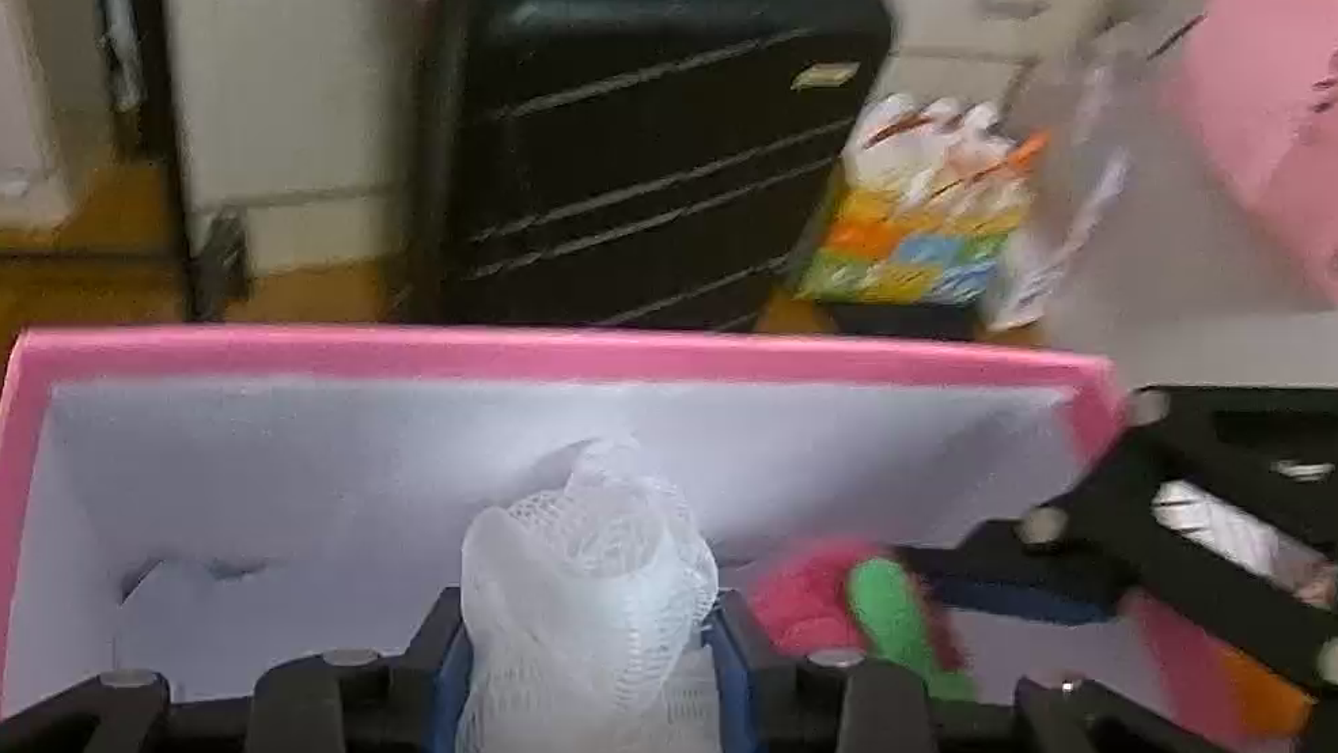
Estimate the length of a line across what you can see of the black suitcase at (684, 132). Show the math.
Real size ≈ 34.8 cm
Edges: (413, 127), (845, 136)
Apparent size = sqrt((845 - 413)^2 + (136 - 127)^2) = 432 px
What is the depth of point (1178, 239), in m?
1.008
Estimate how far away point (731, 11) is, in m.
0.672
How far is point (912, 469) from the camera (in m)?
0.209
